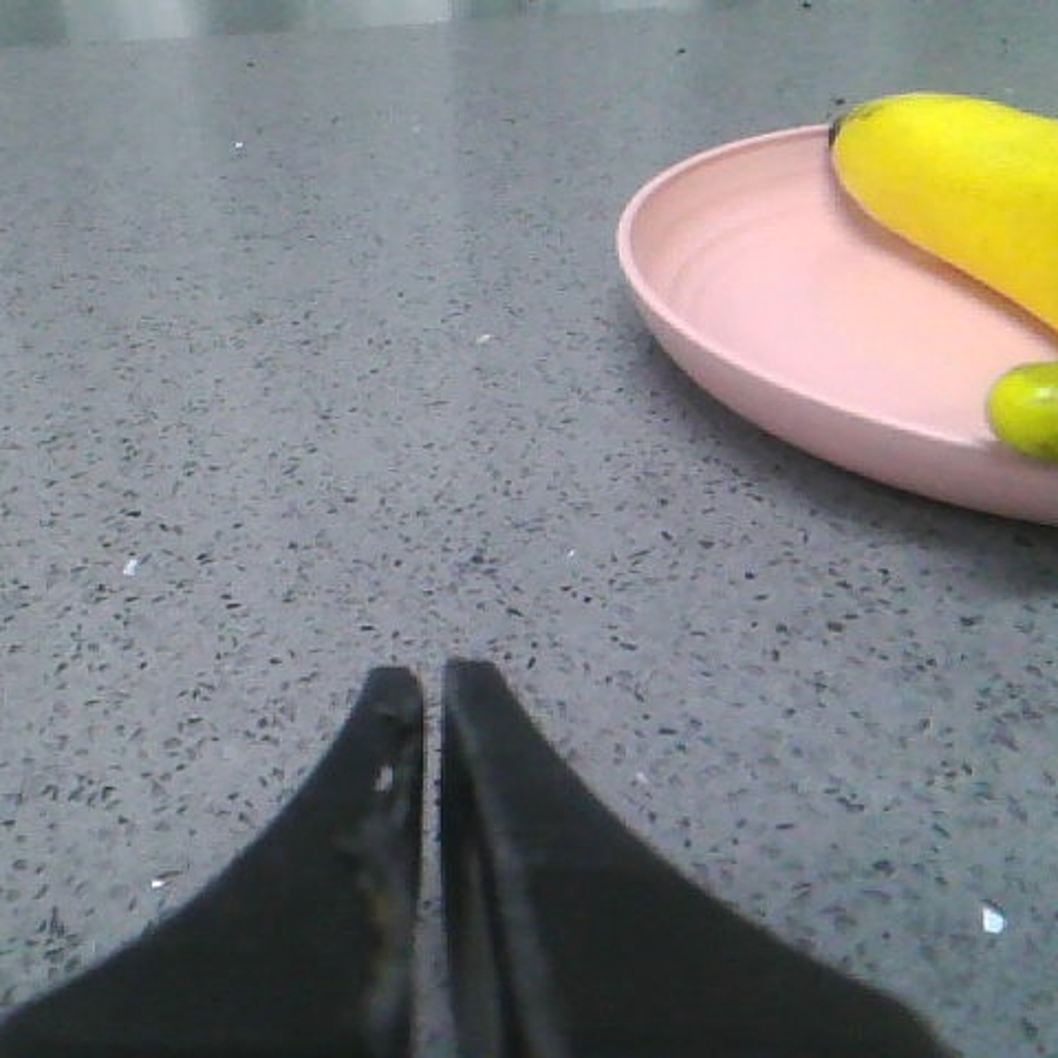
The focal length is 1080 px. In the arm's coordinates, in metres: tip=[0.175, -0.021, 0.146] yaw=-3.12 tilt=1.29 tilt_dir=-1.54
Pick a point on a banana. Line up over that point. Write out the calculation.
Banana: pixel (1008, 192)
Spot straight below the gripper: (414, 999)
Error right in the picture ≈ 0.141 m
Error up in the picture ≈ 0.182 m
Picture right, in the arm's axes = (cos(yaw), sin(yaw)) = (cos(-3.12), sin(-3.12)) = (-1.000, -0.022)
Picture up, in the arm's axes = (-sin(yaw), cos(yaw)) = (0.022, -1.000)
Move = error right * picture right + error up * picture up = 0.141 * (-1.000, -0.022) + 0.182 * (0.022, -1.000) = (-0.137, -0.185) m
Target = tip + move = (0.175, -0.021) + (-0.137, -0.185) = (0.038, -0.206) m
Length of the move = sqrt((-0.137)^2 + (-0.185)^2) = 0.230 m
Lined up already (within 0.02 m)? 0.230 >= 0.02, so no
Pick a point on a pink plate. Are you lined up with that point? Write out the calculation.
Pink plate: pixel (843, 340)
Spot straight below the gripper: (414, 999)
Error right in the picture ≈ 0.108 m
Error up in the picture ≈ 0.173 m
Picture right, in the arm's axes = (cos(yaw), sin(yaw)) = (cos(-3.12), sin(-3.12)) = (-1.000, -0.022)
Picture up, in the arm's axes = (-sin(yaw), cos(yaw)) = (0.022, -1.000)
Move = error right * picture right + error up * picture up = 0.108 * (-1.000, -0.022) + 0.173 * (0.022, -1.000) = (-0.104, -0.175) m
Target = tip + move = (0.175, -0.021) + (-0.104, -0.175) = (0.071, -0.196) m
Length of the move = sqrt((-0.104)^2 + (-0.175)^2) = 0.204 m
Lined up (within 0.02 m)? 0.204 >= 0.02, so no
